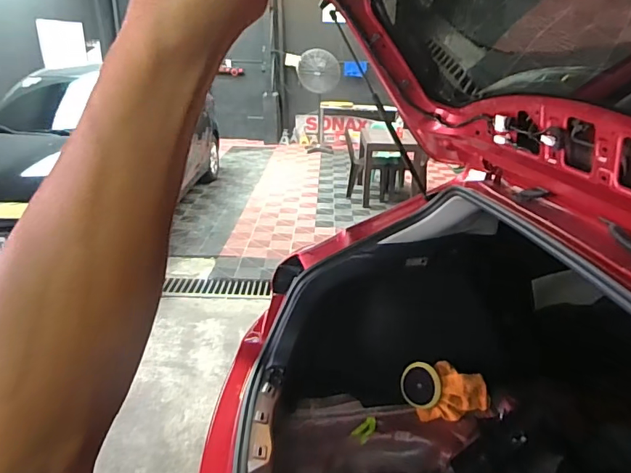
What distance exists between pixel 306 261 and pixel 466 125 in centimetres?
69.2

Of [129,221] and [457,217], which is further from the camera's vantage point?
[457,217]

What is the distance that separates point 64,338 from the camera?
0.676ft

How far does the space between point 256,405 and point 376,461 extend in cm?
43.9

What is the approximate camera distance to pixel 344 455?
153.1cm

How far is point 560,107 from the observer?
0.865 m

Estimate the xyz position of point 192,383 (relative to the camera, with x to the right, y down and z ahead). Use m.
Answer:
(-0.690, 0.828, 2.646)

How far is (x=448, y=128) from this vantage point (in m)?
1.308

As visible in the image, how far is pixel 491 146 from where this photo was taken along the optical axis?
3.884 feet

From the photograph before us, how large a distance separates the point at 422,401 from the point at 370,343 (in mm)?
257

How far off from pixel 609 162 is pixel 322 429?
1.213 m

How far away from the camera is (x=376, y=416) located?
5.323ft

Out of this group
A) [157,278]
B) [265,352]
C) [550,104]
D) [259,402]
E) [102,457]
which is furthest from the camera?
[102,457]

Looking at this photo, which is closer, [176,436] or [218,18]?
[218,18]

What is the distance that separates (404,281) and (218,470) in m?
0.811

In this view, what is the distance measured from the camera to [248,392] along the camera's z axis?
1476 mm

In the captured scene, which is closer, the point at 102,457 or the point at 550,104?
the point at 550,104

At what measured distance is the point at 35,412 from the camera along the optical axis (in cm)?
21.2

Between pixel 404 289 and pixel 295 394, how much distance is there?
512 millimetres

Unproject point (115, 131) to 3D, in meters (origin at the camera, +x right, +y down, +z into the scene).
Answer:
(-0.082, -0.043, 0.193)

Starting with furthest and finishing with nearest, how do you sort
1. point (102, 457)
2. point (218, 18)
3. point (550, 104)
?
point (102, 457)
point (550, 104)
point (218, 18)

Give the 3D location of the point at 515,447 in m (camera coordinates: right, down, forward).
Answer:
(0.602, 0.638, 1.416)

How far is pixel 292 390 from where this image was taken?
5.163 feet
